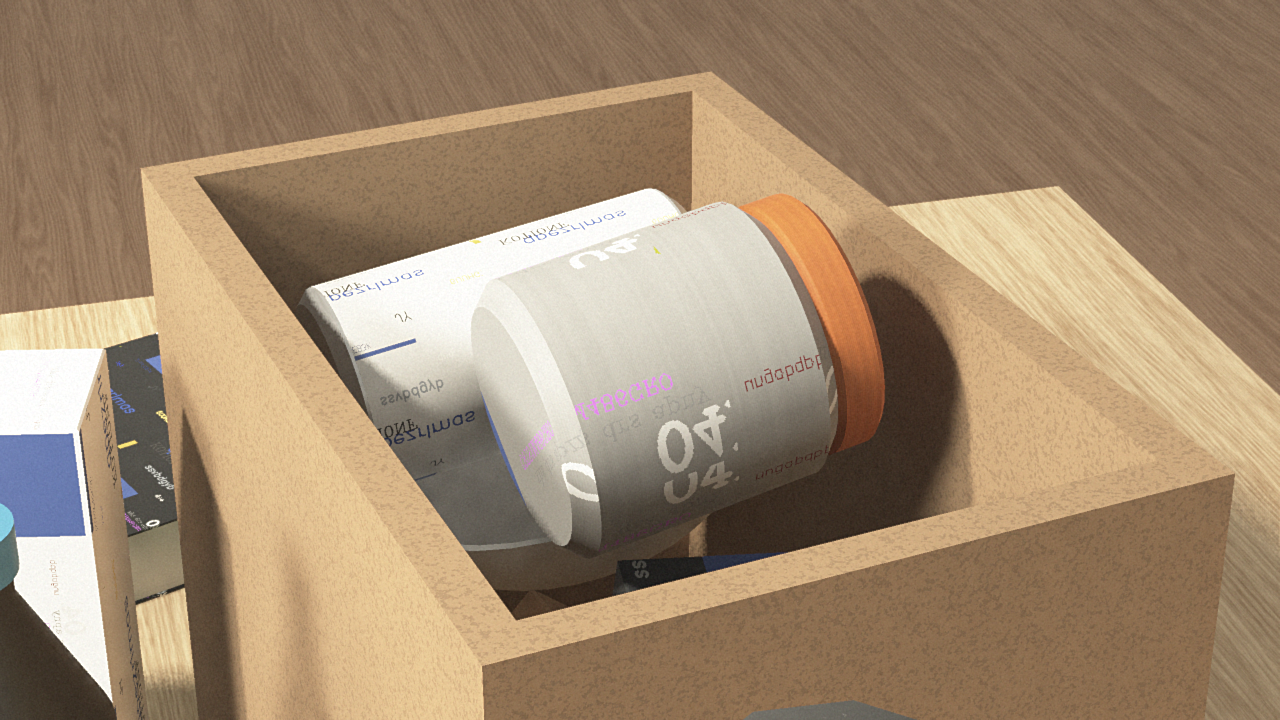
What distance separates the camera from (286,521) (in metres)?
0.697

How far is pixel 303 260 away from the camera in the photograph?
2.663 feet

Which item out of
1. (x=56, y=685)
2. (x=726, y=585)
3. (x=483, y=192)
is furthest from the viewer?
(x=483, y=192)

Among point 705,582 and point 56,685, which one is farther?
point 56,685

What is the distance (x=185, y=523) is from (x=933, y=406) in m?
0.265

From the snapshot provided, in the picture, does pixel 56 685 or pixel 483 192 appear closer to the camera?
pixel 56 685

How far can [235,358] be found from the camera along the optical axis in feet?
2.349

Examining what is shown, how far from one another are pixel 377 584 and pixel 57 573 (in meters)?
0.178

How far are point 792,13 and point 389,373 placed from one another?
8.871ft

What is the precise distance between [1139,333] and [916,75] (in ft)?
6.710

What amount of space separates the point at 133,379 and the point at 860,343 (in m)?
0.466

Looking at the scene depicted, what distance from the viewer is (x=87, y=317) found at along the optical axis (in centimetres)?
118.3

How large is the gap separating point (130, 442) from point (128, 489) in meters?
0.038

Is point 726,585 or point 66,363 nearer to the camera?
point 726,585

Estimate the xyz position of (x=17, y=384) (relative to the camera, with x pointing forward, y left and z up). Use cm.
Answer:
(75.8, 18.9, -0.7)

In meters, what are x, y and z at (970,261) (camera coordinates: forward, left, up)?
(1.234, -0.163, 0.049)

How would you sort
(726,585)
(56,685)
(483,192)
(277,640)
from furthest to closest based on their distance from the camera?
1. (483,192)
2. (277,640)
3. (56,685)
4. (726,585)

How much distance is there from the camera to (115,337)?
116.5 centimetres

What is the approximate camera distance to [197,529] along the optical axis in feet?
2.691

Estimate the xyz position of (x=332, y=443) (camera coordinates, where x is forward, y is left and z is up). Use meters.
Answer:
(0.634, 0.078, -0.021)

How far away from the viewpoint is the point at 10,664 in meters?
0.624

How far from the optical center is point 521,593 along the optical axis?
90.8 centimetres

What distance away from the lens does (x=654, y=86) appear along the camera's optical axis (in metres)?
0.849
